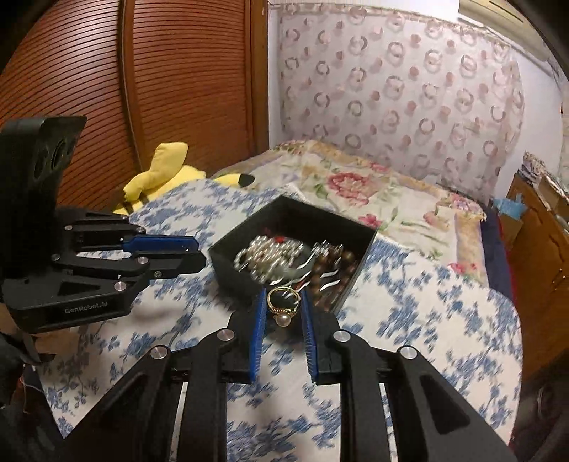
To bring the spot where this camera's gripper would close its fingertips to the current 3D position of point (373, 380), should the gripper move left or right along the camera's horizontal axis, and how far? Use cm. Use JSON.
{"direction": "right", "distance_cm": 2.8}

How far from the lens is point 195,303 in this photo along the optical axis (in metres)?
0.220

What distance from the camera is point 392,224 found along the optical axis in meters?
0.785

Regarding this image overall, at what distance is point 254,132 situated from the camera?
1.259 meters

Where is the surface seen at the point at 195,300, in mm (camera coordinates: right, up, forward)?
(-97, -67, 223)

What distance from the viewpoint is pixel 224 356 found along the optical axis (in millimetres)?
71

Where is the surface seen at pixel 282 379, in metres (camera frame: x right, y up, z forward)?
(0.000, -0.120, 0.162)

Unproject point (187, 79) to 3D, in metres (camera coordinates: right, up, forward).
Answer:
(-0.419, 0.704, 0.700)

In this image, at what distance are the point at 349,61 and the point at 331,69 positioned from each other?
7.30 inches

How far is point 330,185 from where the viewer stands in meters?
1.002

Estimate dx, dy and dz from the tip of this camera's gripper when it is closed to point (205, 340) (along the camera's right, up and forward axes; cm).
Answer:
(-3.1, -0.2, -5.5)

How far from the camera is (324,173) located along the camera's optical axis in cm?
110.1

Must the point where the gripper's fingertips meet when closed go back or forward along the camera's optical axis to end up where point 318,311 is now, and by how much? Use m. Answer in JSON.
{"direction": "back", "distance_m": 0.032}

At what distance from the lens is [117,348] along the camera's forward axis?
16.5 cm

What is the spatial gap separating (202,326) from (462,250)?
0.921m

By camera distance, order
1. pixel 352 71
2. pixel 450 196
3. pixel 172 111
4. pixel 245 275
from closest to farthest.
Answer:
pixel 245 275 < pixel 172 111 < pixel 450 196 < pixel 352 71

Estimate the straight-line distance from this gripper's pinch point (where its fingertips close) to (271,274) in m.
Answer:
0.096

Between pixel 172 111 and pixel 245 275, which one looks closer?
pixel 245 275

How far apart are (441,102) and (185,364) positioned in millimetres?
2059

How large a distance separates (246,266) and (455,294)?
274 mm

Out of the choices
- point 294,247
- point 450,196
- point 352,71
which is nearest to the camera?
point 294,247

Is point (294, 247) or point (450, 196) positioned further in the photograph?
point (450, 196)

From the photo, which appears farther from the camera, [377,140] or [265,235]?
[377,140]

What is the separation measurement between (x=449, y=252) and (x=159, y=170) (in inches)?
40.71

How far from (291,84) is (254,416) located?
2.311m

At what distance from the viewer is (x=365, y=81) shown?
140.9cm

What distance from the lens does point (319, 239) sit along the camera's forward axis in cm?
27.1
